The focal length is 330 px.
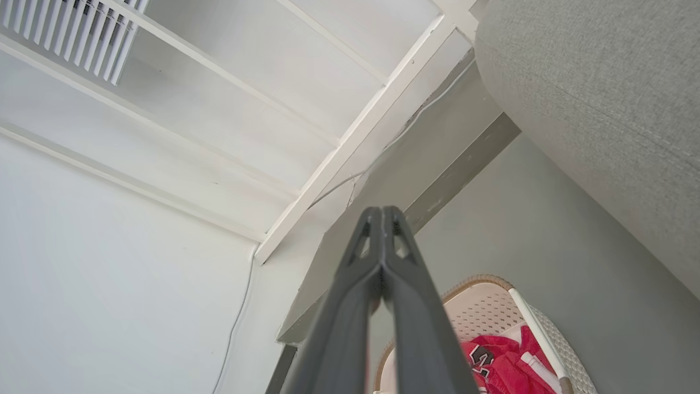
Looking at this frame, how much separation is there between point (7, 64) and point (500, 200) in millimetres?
1179

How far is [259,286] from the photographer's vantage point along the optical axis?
104.4 centimetres

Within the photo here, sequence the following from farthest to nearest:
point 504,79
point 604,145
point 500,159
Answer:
1. point 500,159
2. point 504,79
3. point 604,145

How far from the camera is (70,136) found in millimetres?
837

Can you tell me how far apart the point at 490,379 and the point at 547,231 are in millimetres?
257

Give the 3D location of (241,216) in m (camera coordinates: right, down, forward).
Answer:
(-0.328, 0.060, 1.026)

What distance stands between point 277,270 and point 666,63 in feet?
3.411

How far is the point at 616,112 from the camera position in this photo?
0.204 metres

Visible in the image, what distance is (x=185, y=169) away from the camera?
95.9cm

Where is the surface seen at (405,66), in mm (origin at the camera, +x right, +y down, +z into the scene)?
(127, -295, 732)

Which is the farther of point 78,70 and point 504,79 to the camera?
point 78,70

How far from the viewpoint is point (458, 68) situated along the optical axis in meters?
0.906

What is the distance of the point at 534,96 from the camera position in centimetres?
29.8

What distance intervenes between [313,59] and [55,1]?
584mm

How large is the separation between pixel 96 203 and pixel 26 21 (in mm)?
428

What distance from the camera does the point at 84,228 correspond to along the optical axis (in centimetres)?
84.3

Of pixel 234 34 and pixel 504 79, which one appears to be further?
pixel 234 34

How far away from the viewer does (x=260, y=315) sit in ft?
3.414

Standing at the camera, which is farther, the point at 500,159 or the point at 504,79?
the point at 500,159

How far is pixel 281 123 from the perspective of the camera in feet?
3.469

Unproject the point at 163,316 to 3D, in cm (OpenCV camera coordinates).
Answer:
(-50.3, 32.4, 91.8)

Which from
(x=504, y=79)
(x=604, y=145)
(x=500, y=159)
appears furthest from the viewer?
(x=500, y=159)

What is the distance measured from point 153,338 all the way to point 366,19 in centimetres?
104.2
